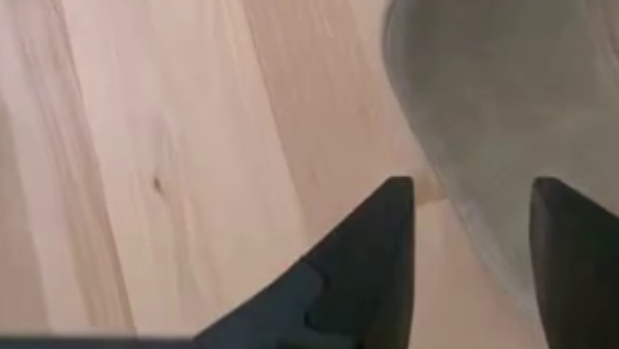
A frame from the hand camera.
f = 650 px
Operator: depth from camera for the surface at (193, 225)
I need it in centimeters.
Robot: 30.0 cm.
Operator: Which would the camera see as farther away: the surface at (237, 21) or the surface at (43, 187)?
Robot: The surface at (43, 187).
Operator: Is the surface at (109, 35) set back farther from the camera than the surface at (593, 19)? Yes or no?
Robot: Yes.
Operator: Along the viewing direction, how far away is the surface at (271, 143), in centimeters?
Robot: 28.4 cm.
